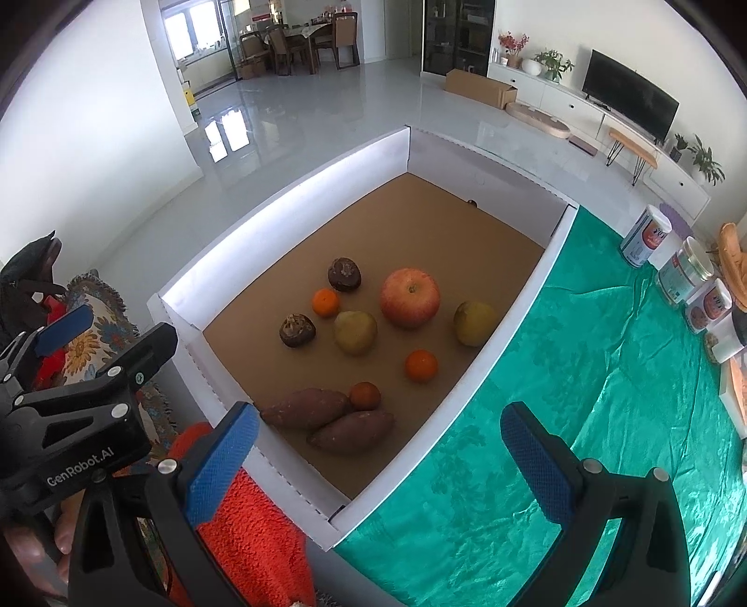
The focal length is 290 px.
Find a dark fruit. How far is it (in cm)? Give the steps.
Pixel: (297, 329)
Endpoints: (281, 340), (310, 320)
Span in the image = sqrt((310 - 281)^2 + (340 - 320)^2) = 35 px
Real span: about 4.2 cm
Depth = focal length * real span / span in the image = 290 * 4.2 / 35 = 34.8 cm
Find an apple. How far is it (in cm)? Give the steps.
Pixel: (411, 298)
Endpoints: (380, 298), (440, 298)
Span in the image = 440 - 380 = 60 px
Real span: about 6.9 cm
Depth = focal length * real span / span in the image = 290 * 6.9 / 60 = 33.4 cm
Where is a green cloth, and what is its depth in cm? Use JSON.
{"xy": [608, 365], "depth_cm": 31.6}
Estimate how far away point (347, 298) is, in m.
0.376
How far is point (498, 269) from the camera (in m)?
0.393
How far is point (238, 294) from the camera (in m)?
0.379
